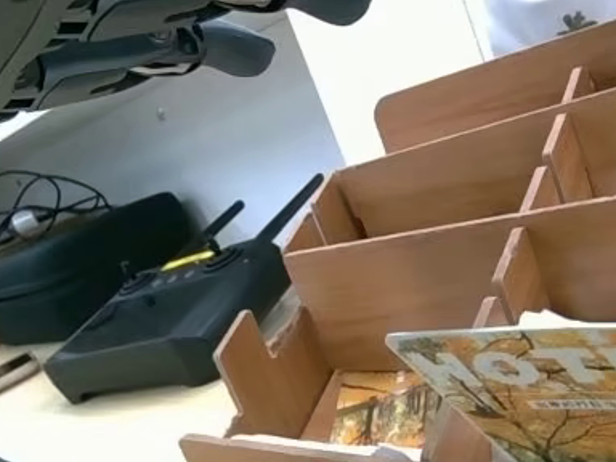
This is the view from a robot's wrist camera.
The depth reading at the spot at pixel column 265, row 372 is 244 mm.
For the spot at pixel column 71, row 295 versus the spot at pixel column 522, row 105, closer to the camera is the spot at pixel column 522, row 105.
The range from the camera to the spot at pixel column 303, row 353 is 256 mm.
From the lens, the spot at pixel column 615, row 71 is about 227 mm away.
